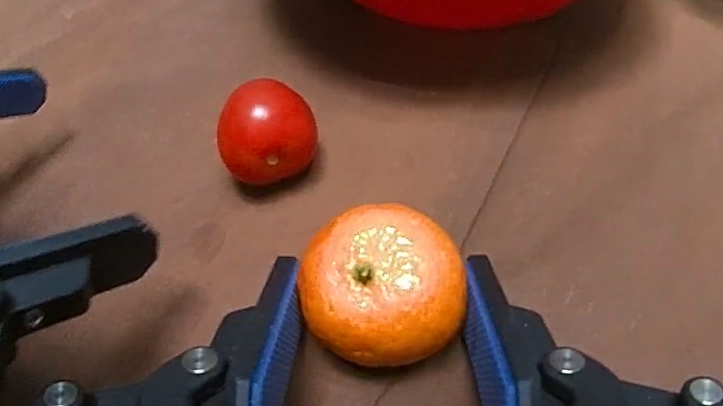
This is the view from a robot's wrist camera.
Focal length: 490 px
Does the red tomato stretch wider than 15 millimeters?
yes
